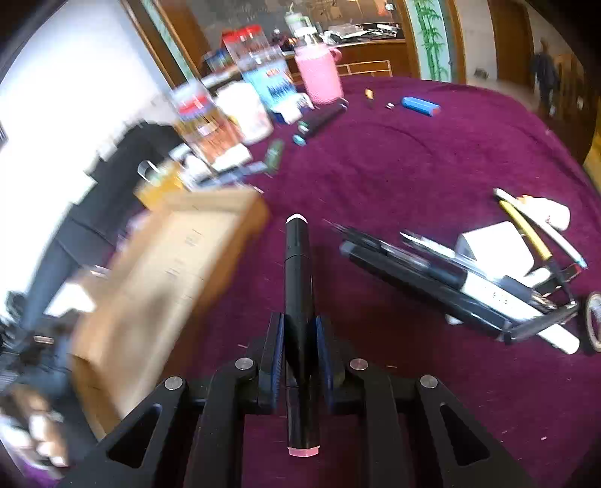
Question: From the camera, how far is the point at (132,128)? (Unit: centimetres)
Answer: 104.3 centimetres

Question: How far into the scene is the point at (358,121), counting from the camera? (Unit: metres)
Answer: 0.339 metres

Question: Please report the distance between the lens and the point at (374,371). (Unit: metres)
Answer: 0.071 metres

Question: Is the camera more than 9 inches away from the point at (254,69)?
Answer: yes

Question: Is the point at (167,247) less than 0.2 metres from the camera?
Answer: no

